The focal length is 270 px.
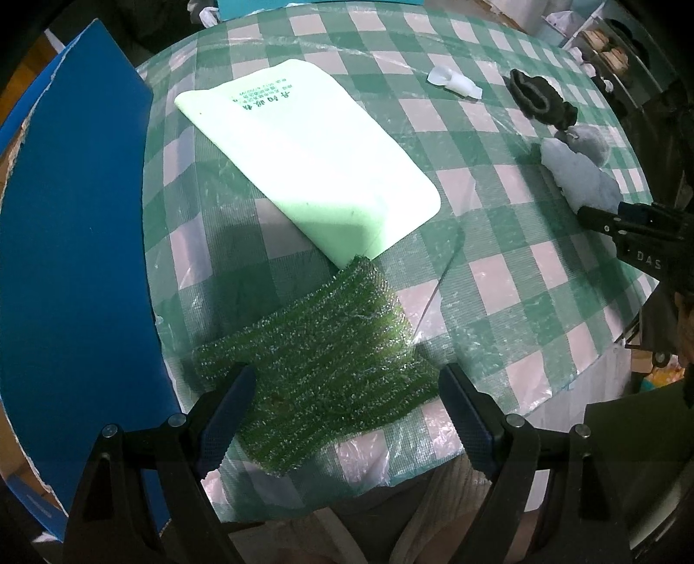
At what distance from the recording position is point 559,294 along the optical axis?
0.152 metres

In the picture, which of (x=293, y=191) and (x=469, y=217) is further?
(x=469, y=217)

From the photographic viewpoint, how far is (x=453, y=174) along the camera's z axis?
0.536ft

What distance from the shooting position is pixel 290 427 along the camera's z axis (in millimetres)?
111

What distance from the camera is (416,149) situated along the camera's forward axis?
0.162 meters

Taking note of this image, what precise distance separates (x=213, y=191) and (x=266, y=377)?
0.343ft

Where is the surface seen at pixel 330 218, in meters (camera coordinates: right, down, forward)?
(-0.008, -0.041, 0.142)

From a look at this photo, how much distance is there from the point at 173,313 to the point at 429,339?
5.79 inches

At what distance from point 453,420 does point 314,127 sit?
0.179 metres

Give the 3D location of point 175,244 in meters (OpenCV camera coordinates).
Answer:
(-0.098, -0.028, 0.129)

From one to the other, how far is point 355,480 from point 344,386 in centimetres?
6.0

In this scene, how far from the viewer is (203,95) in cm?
12.8

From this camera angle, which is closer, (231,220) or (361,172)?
(231,220)

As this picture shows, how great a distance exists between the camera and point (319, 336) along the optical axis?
0.120 m

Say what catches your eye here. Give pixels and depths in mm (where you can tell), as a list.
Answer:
- flat blue board (74,269)
- small white folded cloth (453,82): 162 mm

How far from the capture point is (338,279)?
0.130 metres

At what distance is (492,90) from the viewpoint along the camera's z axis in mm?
178

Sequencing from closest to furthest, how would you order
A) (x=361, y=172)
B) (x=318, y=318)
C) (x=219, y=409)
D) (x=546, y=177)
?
(x=219, y=409) < (x=318, y=318) < (x=361, y=172) < (x=546, y=177)
